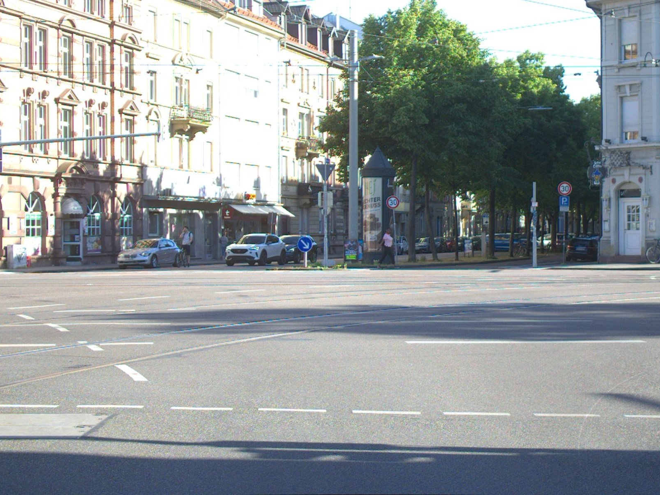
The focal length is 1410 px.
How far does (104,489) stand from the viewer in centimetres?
783

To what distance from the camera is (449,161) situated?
7734cm

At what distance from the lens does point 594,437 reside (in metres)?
9.94

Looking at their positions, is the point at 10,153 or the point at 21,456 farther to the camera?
the point at 10,153

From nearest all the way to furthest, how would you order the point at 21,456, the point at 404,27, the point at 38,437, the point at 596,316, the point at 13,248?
the point at 21,456, the point at 38,437, the point at 596,316, the point at 13,248, the point at 404,27

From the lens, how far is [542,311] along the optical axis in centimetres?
2243

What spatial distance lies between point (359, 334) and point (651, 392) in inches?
242

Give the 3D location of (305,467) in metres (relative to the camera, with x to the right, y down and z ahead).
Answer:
(-0.15, 1.32, 8.55)

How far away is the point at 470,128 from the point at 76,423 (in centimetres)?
5941

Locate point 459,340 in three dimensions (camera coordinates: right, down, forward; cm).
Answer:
(158, 113, 1724)

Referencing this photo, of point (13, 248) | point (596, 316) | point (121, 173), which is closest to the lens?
point (596, 316)

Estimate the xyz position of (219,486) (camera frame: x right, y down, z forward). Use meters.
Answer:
(-0.62, 1.33, 7.94)

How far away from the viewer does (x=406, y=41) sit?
223 feet

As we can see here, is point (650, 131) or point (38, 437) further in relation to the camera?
point (650, 131)

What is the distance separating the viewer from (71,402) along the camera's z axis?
36.6 ft

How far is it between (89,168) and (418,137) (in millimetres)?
16112

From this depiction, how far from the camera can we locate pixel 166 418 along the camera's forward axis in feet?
34.5

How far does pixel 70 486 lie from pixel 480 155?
209 ft

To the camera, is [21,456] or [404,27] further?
[404,27]

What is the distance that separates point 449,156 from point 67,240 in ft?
61.8

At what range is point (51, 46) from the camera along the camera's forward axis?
6663 centimetres

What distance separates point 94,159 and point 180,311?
158ft

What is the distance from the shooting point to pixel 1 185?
5830 cm
